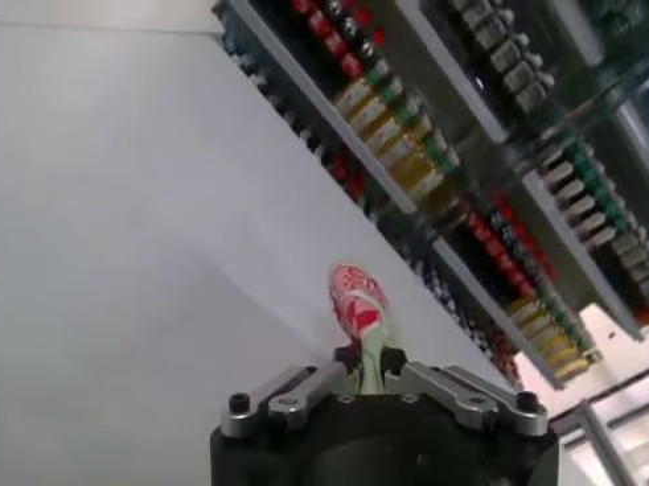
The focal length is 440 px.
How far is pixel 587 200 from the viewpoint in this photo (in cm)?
141.0

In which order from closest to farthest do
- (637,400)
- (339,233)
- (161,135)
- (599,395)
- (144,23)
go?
(161,135) → (144,23) → (339,233) → (599,395) → (637,400)

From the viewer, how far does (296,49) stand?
4.194 ft

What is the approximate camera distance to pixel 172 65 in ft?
1.274

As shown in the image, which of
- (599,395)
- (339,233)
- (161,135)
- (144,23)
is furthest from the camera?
(599,395)

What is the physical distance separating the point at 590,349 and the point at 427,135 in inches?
41.46

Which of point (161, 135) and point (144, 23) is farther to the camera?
point (144, 23)

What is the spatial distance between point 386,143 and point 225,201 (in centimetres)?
110.6

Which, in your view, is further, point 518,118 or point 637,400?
point 637,400

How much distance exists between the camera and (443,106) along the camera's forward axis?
161.6 centimetres

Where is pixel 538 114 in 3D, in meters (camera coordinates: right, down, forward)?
(0.648, -0.389, 1.293)

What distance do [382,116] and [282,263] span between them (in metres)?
1.097

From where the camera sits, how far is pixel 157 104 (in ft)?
1.072

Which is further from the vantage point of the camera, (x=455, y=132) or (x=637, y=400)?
(x=637, y=400)

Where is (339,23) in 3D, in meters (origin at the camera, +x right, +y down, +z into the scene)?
(0.042, -0.624, 1.243)

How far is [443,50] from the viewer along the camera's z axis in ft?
4.119

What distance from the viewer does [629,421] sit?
8.181ft

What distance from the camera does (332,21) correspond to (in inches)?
48.79

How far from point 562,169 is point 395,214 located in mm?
555

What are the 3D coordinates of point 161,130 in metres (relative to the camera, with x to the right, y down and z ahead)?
(-0.114, -0.079, 0.312)

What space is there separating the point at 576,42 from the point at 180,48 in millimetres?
1275

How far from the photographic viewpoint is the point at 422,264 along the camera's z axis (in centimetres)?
165.0

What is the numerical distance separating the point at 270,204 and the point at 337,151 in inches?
48.04
